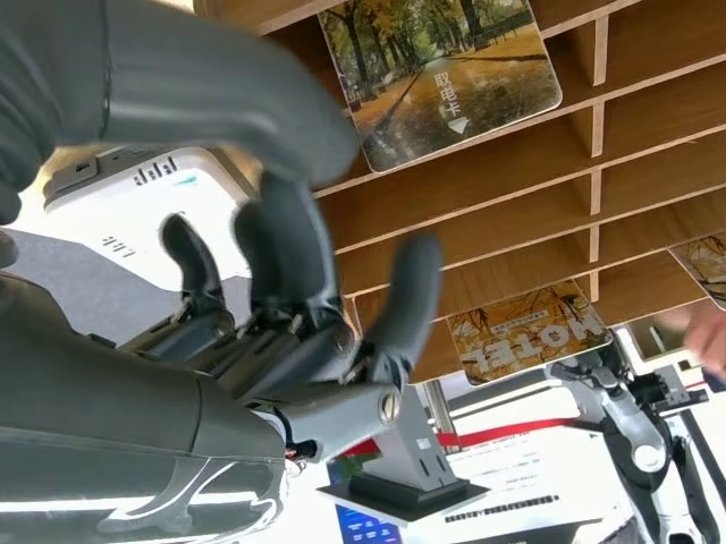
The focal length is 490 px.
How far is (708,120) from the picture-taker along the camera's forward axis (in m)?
0.181

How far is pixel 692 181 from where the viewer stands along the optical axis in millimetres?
202

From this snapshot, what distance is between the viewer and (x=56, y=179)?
242 mm

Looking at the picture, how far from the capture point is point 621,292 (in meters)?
0.253

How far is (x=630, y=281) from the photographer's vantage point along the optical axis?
0.829ft

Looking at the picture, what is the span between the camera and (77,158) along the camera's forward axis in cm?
24.3

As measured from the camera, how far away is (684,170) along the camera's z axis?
8.04 inches
